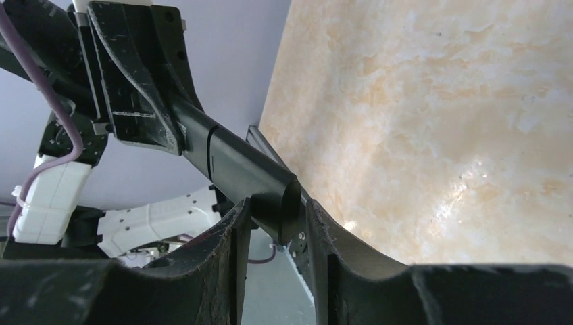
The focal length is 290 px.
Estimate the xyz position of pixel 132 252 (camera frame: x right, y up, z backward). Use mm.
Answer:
(-265, -150, -496)

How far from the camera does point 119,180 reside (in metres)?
0.740

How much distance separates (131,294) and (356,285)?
33mm

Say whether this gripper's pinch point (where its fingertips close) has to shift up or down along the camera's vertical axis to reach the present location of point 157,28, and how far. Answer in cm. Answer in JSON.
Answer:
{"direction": "up", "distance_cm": 12.3}

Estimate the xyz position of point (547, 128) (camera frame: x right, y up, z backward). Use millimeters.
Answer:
(209, 28, -231)

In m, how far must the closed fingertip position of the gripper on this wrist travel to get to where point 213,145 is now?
0.049

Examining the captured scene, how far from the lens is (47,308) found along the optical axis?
0.031 metres

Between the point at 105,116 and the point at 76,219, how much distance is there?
0.321 metres

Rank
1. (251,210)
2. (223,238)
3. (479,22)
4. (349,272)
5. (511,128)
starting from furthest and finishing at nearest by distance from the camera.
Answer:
(479,22), (511,128), (251,210), (223,238), (349,272)

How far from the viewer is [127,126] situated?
0.737 feet

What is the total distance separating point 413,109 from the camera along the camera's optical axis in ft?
1.129

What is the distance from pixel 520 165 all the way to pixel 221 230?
26.6 cm

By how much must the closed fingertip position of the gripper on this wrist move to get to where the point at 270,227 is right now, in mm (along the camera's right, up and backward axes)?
(-4, -9, 11)

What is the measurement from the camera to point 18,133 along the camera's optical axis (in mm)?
606

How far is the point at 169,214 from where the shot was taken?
47.8 cm

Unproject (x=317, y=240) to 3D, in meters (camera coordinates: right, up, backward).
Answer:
(0.010, -0.026, -0.098)

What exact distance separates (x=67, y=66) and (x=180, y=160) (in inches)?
20.80

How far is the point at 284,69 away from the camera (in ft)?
2.124

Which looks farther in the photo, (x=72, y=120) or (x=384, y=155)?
(x=384, y=155)

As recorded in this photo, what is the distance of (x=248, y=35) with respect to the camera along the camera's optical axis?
694 mm

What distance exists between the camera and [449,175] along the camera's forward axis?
0.990ft

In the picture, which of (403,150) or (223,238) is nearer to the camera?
(223,238)

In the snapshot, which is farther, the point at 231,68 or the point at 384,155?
the point at 231,68

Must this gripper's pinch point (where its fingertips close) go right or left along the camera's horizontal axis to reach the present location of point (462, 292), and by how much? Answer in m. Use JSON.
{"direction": "right", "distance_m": 0.024}

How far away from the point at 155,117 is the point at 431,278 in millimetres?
200

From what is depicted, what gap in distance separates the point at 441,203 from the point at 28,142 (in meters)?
0.790

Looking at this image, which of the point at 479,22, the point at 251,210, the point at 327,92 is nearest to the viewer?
the point at 251,210
